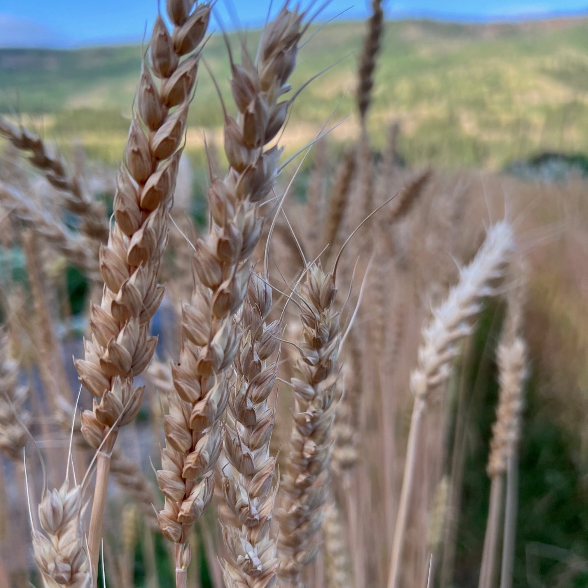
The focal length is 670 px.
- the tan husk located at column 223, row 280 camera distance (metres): 0.115
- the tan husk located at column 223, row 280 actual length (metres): 0.100
